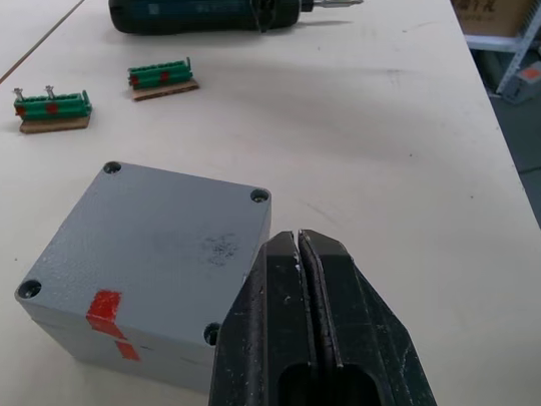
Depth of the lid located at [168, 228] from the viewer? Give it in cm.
15.0
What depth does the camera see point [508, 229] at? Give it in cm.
23.4
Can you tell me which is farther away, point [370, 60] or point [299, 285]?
point [370, 60]
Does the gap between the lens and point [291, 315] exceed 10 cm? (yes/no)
No.
